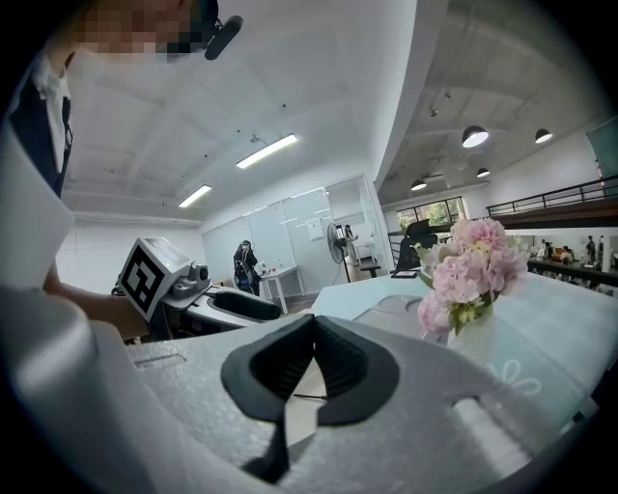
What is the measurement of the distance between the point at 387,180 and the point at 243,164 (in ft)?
15.16

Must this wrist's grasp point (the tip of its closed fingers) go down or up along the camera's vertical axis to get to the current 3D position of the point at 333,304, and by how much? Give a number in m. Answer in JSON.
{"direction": "down", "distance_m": 0.266}

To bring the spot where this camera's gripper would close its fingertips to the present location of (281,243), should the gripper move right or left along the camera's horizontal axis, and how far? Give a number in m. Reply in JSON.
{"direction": "left", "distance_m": 0.720}

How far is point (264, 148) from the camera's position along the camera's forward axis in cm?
209.2

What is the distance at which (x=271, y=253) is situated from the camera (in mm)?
3586

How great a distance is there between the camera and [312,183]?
127.57 inches

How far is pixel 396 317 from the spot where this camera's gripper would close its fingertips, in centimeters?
35.0

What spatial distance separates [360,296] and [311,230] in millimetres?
2665

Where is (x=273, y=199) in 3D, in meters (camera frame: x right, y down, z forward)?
(-0.947, -1.150, 3.530)

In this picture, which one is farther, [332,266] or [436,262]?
[332,266]

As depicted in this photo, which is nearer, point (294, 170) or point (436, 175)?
point (294, 170)

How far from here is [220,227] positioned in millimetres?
4071

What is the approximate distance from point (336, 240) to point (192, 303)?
2.62 metres

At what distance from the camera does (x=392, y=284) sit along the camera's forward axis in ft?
2.48

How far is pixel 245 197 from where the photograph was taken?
378.1cm

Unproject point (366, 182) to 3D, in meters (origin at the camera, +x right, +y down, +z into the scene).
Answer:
(1.199, -1.346, 2.917)

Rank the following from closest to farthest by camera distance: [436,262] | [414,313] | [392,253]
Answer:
[436,262] < [414,313] < [392,253]

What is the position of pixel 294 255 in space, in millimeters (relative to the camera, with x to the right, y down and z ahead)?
(-409, 252, 3438)

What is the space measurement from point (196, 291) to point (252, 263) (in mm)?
2477

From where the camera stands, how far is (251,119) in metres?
2.21

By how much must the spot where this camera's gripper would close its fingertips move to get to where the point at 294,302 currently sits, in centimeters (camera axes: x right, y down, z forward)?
(-35.1, 122.7, 297.1)

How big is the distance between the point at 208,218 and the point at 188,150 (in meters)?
2.34

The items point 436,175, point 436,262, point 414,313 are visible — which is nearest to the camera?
point 436,262

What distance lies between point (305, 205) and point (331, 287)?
2621mm

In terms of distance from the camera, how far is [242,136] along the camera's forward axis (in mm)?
2536

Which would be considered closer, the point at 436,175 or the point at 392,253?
the point at 392,253

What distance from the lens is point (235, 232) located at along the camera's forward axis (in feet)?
12.81
